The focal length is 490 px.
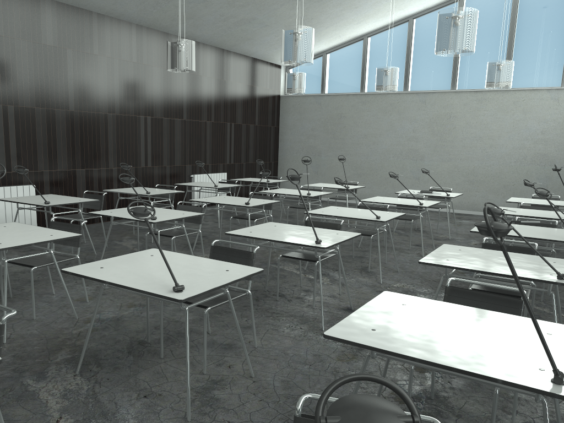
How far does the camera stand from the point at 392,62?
11.0 meters

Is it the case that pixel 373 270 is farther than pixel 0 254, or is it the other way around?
pixel 373 270

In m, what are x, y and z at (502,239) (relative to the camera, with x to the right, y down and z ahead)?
(0.73, 0.09, 1.62)

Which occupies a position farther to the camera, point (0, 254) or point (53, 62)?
point (53, 62)

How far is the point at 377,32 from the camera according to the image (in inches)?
436

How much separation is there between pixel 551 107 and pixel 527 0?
2187 mm

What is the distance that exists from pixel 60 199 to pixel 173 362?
336 cm

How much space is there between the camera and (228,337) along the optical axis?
3.48 metres

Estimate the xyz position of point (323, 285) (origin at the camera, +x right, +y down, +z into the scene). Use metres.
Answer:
(0.41, 0.73, 4.80)

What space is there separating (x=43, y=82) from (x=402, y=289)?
5618 millimetres

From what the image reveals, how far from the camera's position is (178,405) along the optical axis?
260 cm

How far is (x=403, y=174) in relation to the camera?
35.5 feet

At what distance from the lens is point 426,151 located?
1053 centimetres

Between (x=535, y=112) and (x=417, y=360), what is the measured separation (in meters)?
9.18

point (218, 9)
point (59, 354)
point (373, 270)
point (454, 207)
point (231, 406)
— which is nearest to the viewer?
point (231, 406)

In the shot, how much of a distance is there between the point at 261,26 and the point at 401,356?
877 centimetres

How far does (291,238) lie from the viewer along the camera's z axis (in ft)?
12.4

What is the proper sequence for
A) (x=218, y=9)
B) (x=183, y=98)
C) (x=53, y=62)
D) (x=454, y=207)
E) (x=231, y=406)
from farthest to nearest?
(x=454, y=207)
(x=183, y=98)
(x=218, y=9)
(x=53, y=62)
(x=231, y=406)

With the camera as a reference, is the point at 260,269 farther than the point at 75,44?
No

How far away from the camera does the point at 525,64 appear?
31.6ft

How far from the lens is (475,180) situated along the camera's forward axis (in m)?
10.1

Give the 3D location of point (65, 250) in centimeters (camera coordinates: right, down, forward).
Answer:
(-263, 48, 593)

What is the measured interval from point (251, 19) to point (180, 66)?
3.48 meters
